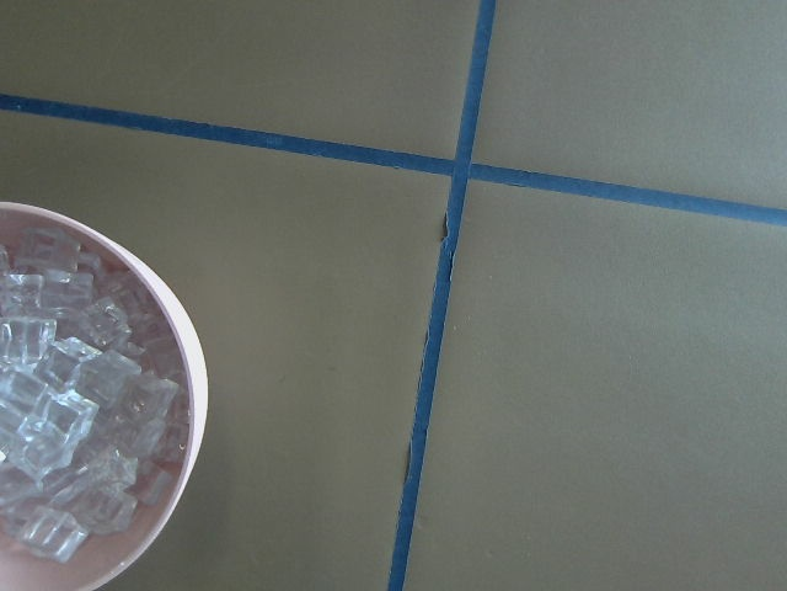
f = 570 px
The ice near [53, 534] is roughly 3.1cm across.
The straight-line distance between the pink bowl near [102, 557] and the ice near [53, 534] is 3.3cm.
